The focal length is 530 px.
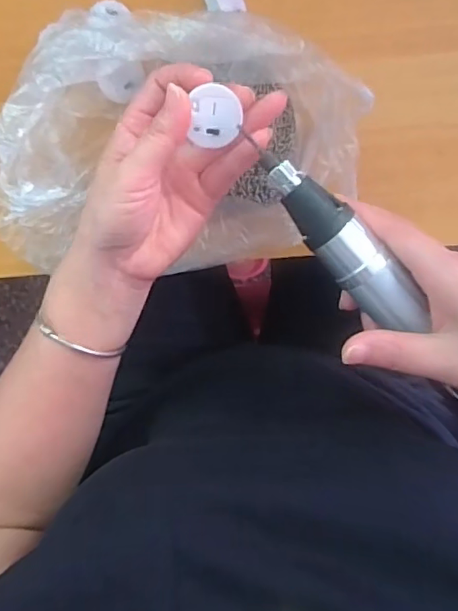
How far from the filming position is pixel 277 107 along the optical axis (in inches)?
11.14

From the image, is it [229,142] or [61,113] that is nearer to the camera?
[229,142]

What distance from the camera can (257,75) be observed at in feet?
1.060

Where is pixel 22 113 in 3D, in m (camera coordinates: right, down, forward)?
(-0.124, -0.116, 0.317)

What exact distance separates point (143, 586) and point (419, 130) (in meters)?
0.319

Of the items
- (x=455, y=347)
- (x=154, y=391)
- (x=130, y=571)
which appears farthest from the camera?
(x=154, y=391)

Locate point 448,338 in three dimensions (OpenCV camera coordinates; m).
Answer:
(0.107, 0.016, 0.254)

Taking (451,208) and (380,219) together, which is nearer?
(380,219)

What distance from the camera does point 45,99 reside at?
0.316 metres

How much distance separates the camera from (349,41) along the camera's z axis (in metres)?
0.348

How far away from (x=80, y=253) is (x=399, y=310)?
179 mm

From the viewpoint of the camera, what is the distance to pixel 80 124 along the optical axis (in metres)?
0.346

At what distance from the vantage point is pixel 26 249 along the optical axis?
0.363 m

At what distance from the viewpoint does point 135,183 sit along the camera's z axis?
0.277 m

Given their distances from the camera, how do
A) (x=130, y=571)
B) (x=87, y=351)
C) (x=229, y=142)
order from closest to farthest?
(x=130, y=571) → (x=229, y=142) → (x=87, y=351)

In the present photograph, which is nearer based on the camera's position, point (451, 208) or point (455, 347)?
point (455, 347)

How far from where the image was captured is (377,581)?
218mm

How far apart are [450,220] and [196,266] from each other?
0.602 feet

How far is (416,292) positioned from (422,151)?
0.477 ft

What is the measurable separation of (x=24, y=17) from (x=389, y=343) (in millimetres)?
327

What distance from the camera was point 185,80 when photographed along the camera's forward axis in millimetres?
277

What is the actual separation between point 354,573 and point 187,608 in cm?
7.0

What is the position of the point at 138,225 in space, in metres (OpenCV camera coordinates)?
(-0.050, -0.044, 0.289)
